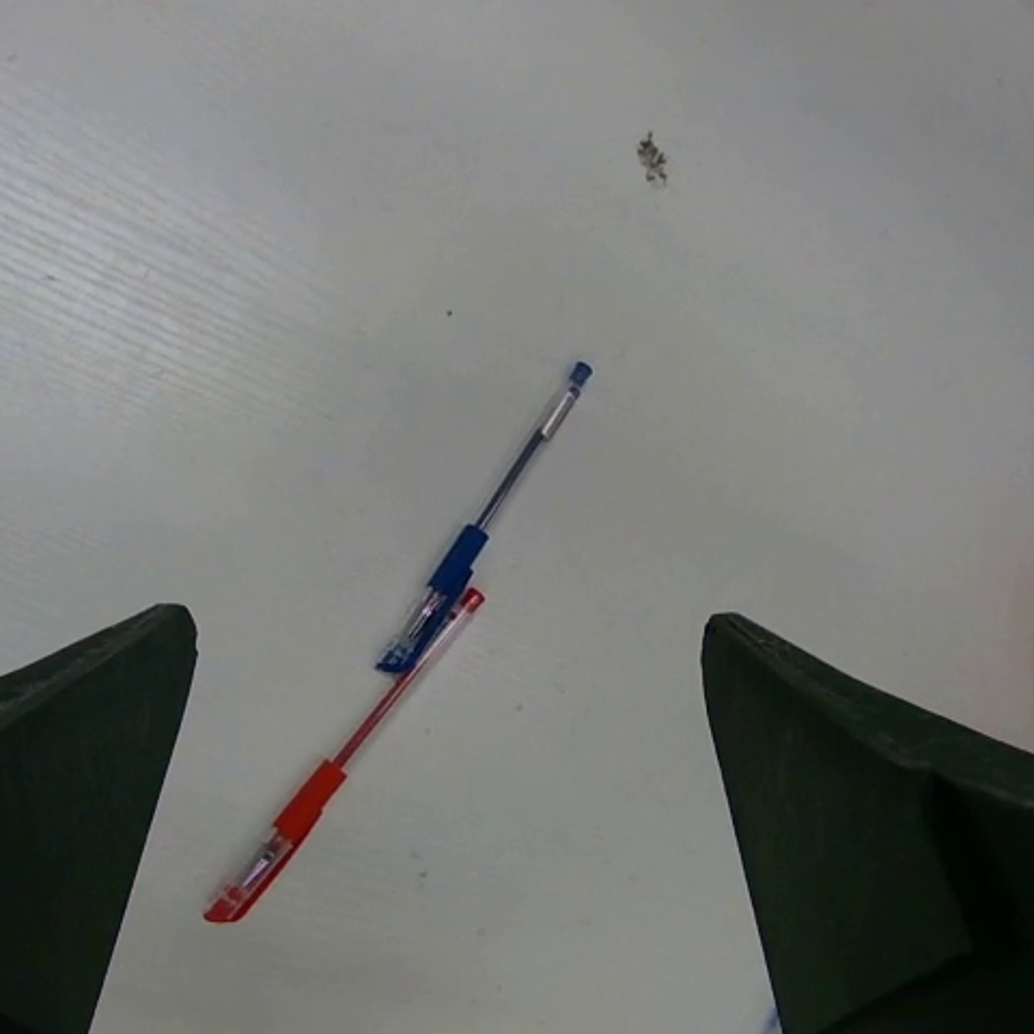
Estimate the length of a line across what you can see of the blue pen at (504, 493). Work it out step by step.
Physical span ≈ 14.7 cm
Edge pixels: (392, 672), (585, 364)
Span in the image = √((585 - 392)² + (672 - 364)²) = 363 px
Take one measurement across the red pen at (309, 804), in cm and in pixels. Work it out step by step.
Physical span ≈ 14.8 cm
Edge pixels: (218, 921), (477, 590)
Span in the image = √((477 - 218)² + (921 - 590)²) = 420 px
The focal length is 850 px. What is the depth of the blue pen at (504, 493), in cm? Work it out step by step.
Depth = focal length · physical span / span in the image = 850 · 14.7 / 363 = 34.4 cm
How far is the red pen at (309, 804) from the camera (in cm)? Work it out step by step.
Depth = focal length · physical span / span in the image = 850 · 14.8 / 420 = 30.0 cm
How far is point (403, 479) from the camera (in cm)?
32.1
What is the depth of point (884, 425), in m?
0.417
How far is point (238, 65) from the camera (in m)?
0.301
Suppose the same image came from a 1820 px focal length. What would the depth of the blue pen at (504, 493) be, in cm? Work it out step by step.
Depth = focal length · physical span / span in the image = 1820 · 14.7 / 363 = 73.7 cm
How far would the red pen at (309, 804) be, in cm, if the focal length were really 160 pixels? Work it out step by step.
Depth = focal length · physical span / span in the image = 160 · 14.8 / 420 = 5.6 cm
